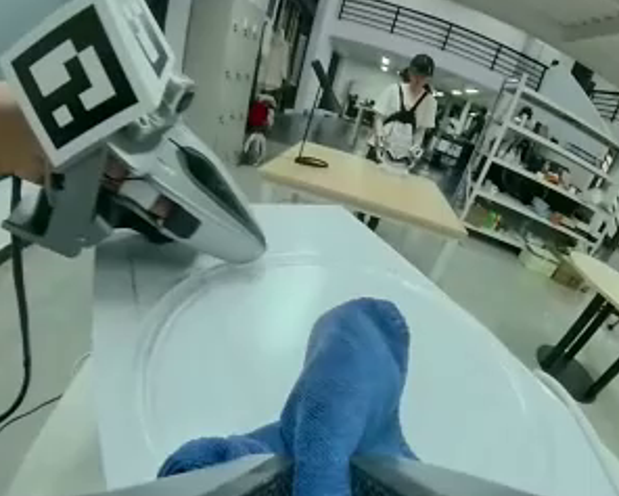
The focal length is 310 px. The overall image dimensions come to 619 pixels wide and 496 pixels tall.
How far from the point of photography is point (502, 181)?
370.6 centimetres

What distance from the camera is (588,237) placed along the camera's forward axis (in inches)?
132.12

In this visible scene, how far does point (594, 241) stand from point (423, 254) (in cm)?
282.7

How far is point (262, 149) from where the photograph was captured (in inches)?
160.80

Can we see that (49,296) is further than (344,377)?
Yes

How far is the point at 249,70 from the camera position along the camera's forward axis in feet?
10.834

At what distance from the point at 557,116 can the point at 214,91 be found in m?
3.836

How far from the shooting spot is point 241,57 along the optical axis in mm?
3002

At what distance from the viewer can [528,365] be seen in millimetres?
1784

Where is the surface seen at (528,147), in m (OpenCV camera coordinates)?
(2.641, -1.320, 3.340)

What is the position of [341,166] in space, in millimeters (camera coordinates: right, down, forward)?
(184, -476, 1812)

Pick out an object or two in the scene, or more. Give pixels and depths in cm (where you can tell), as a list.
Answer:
- cloth (327, 404): 9.5 cm
- plate (502, 384)

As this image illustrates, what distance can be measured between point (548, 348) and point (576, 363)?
0.274 meters

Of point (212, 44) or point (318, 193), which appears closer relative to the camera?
point (318, 193)

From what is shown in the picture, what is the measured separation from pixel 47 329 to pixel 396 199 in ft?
6.366

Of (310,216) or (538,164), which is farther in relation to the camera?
(538,164)

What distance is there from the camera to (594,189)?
123.16 inches

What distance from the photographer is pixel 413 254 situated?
2.744m
